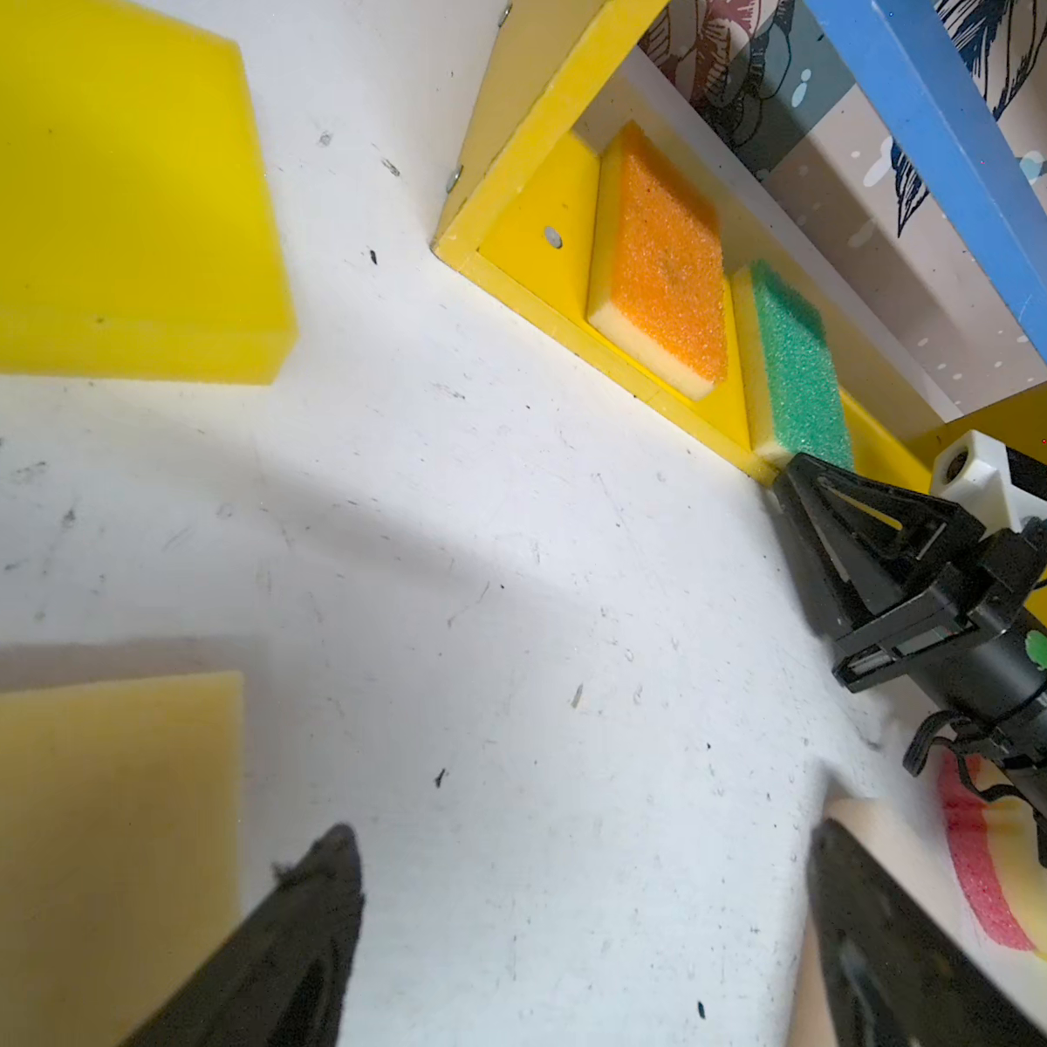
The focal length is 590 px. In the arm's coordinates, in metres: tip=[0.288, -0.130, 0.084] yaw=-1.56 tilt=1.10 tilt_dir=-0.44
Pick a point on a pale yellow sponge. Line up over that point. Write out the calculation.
Pale yellow sponge: at (71, 230)
Going straight down, the gripper lands at: (377, 845)
Gap right in the picture ~ -0.094 m
Gap up in the picture ~ 0.107 m
Picture right, in the arm's axes = (cos(yaw), sin(yaw)) = (cos(-1.56), sin(-1.56)) = (0.011, -1.000)
Picture up, in the arm's axes = (-sin(yaw), cos(yaw)) = (1.000, 0.011)
Move = gap right * picture right + gap up * picture up = -0.094 * (0.011, -1.000) + 0.107 * (1.000, 0.011) = (0.106, 0.095) m
Target = tip + move = (0.288, -0.130) + (0.106, 0.095) = (0.394, -0.035) m
Length of the move = sqrt(0.106**2 + 0.095**2) = 0.142 m
Lined up before the move (within 0.02 m)? 0.142 >= 0.02, so no
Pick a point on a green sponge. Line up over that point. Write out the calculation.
Green sponge: at (791, 386)
Going straight down, the gripper lands at: (377, 845)
Gap right in the picture ~ 0.183 m
Gap up in the picture ~ 0.200 m
Picture right, in the arm's axes = (cos(yaw), sin(yaw)) = (cos(-1.56), sin(-1.56)) = (0.011, -1.000)
Picture up, in the arm's axes = (-sin(yaw), cos(yaw)) = (1.000, 0.011)
Move = gap right * picture right + gap up * picture up = 0.183 * (0.011, -1.000) + 0.200 * (1.000, 0.011) = (0.202, -0.181) m
Target = tip + move = (0.288, -0.130) + (0.202, -0.181) = (0.490, -0.311) m
Length of the move = sqrt(0.202**2 + (-0.181)**2) = 0.271 m
Lined up before the move (within 0.02 m)? 0.271 >= 0.02, so no
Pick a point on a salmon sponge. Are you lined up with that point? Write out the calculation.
Salmon sponge: at (658, 256)
Going straight down, the gripper lands at: (377, 845)
Gap right in the picture ~ 0.080 m
Gap up in the picture ~ 0.216 m
Picture right, in the arm's axes = (cos(yaw), sin(yaw)) = (cos(-1.56), sin(-1.56)) = (0.011, -1.000)
Picture up, in the arm's axes = (-sin(yaw), cos(yaw)) = (1.000, 0.011)
Move = gap right * picture right + gap up * picture up = 0.080 * (0.011, -1.000) + 0.216 * (1.000, 0.011) = (0.217, -0.078) m
Target = tip + move = (0.288, -0.130) + (0.217, -0.078) = (0.505, -0.208) m
Length of the move = sqrt(0.217**2 + (-0.078)**2) = 0.231 m
Lined up (within 0.02 m)? 0.231 >= 0.02, so no
